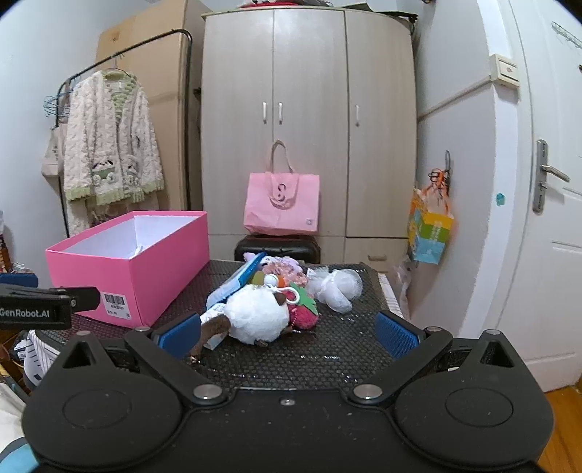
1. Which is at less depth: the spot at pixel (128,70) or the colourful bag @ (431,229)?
colourful bag @ (431,229)
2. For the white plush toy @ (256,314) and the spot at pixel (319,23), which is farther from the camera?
spot at pixel (319,23)
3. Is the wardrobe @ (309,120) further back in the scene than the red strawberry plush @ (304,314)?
Yes.
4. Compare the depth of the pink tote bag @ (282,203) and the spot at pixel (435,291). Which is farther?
pink tote bag @ (282,203)
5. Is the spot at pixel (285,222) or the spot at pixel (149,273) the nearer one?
spot at pixel (149,273)
